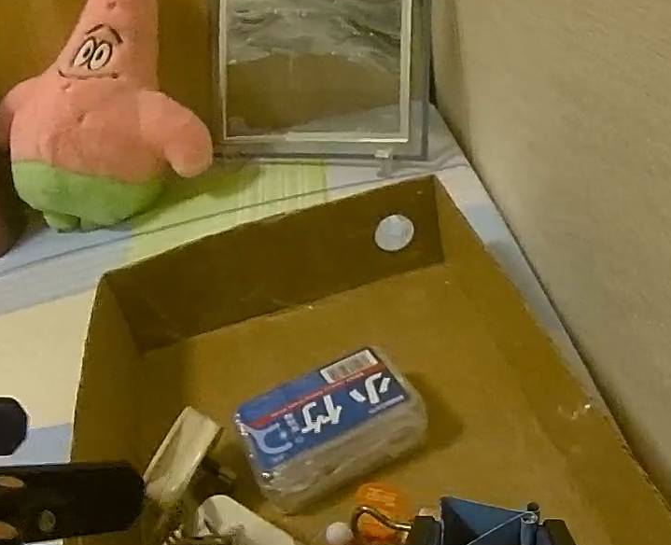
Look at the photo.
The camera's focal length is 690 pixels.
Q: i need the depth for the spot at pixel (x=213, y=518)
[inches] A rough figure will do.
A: 11 in
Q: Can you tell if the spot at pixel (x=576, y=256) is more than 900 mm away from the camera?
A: no
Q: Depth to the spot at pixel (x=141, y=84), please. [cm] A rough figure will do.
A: 59 cm
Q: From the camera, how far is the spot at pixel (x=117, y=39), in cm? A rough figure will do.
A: 57 cm
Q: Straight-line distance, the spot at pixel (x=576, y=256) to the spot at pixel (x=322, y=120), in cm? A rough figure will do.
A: 31 cm
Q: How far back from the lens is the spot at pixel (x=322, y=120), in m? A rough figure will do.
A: 0.60 m
